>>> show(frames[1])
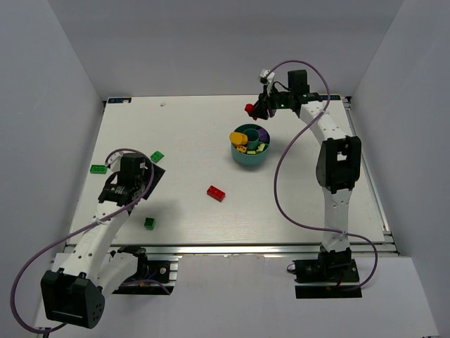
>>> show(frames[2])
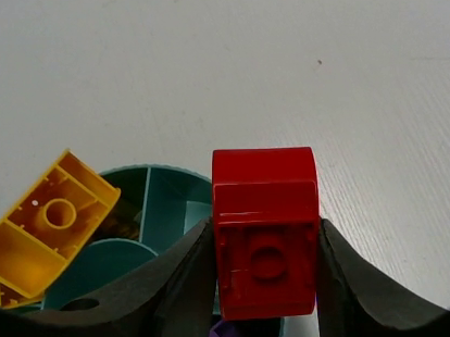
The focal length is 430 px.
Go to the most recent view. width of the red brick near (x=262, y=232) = 3.2 cm.
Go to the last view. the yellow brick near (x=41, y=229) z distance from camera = 18.0 cm.
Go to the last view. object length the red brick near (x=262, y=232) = 5.5 cm.
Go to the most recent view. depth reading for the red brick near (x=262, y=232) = 13.1 cm.
